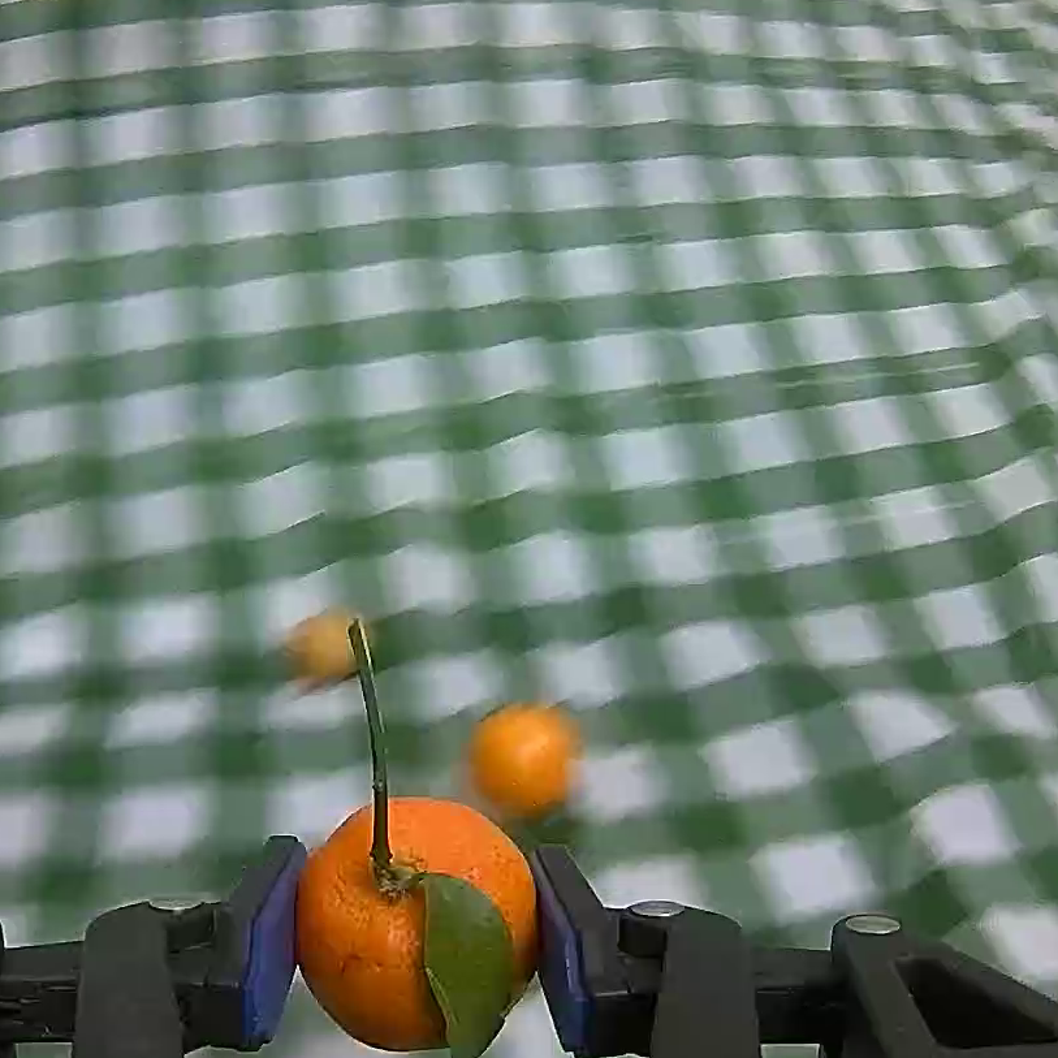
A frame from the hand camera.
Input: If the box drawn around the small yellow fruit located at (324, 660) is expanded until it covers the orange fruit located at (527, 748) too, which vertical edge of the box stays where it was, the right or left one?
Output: left
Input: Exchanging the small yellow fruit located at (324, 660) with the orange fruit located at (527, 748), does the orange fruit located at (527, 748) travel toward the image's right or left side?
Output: left
